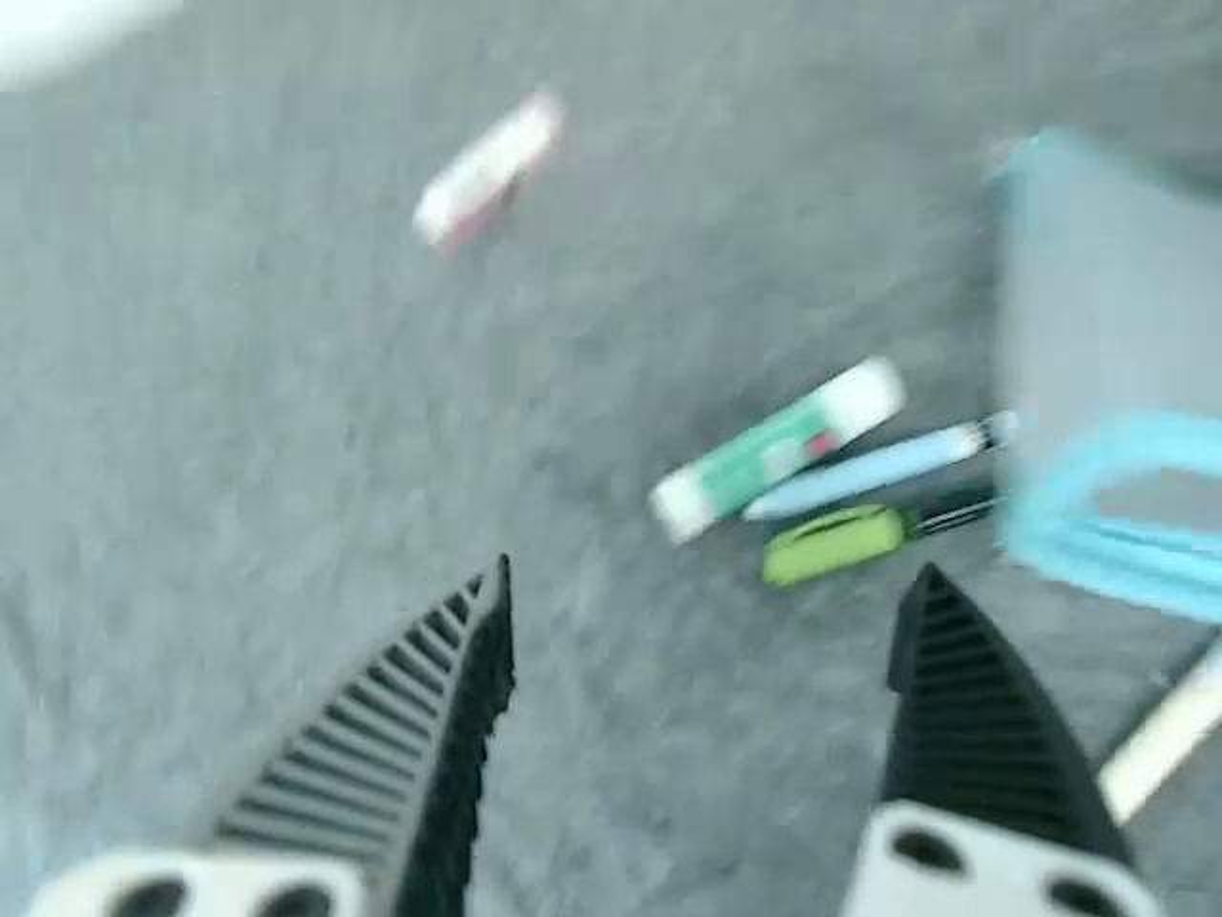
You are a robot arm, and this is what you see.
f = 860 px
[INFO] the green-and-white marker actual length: 3.4 inches
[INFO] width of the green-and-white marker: 0.7 inches
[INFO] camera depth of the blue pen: 10.3 inches
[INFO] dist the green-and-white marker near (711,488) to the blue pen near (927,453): 2.6 inches
